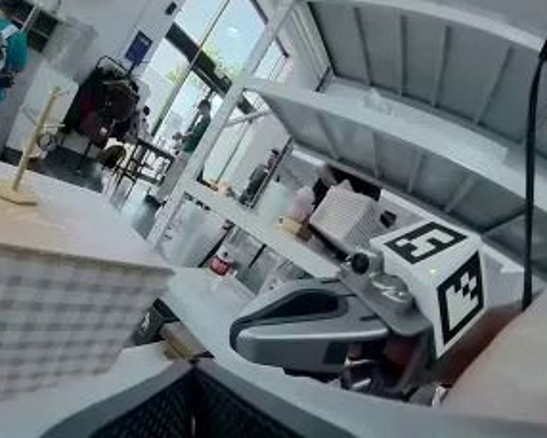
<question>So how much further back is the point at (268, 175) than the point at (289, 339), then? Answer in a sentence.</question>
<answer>From the camera, the point at (268, 175) is more distant than the point at (289, 339) by 132.5 cm.</answer>
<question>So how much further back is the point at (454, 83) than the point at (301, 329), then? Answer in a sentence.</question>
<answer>From the camera, the point at (454, 83) is more distant than the point at (301, 329) by 90.3 cm.</answer>
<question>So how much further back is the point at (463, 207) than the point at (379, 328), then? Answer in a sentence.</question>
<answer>From the camera, the point at (463, 207) is more distant than the point at (379, 328) by 89.2 cm.</answer>
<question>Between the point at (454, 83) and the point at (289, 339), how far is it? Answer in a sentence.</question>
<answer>The distance of the point at (289, 339) from the point at (454, 83) is about 132.3 cm.</answer>
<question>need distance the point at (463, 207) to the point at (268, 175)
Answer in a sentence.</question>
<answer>The point at (463, 207) and the point at (268, 175) are 88.7 cm apart.</answer>
